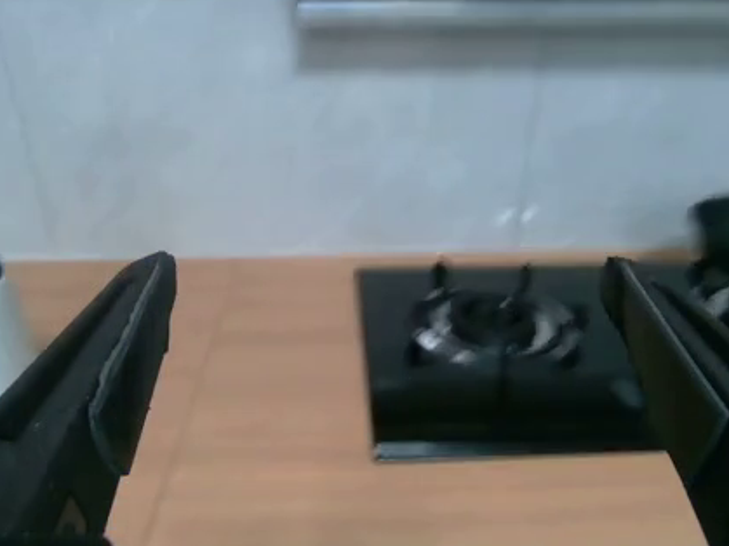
Q: How much greater is the camera distance to point <421, 53> than to the stove at <510, 366> (millimeters)? Answer in a sentence.
A: The extra depth of point <421, 53> over the stove at <510, 366> is 176 mm.
Q: How much more depth does point <319, 306> have than point <554, 423> (millimeters)? Answer in a sentence.
A: The camera's distance to point <319, 306> is greater than its distance to point <554, 423> by 217 mm.
Q: If I'm looking through this camera, how far away is point <411, 115> (millimeters)? Answer in a sentence.
A: Point <411, 115> sits 888 mm from the camera.
Q: Can you estimate how far the stove at <510, 366> is from point <340, 82> (millimeters)? Answer in a sentence.
A: Measured point to point, point <340, 82> and the stove at <510, 366> are 486 mm apart.
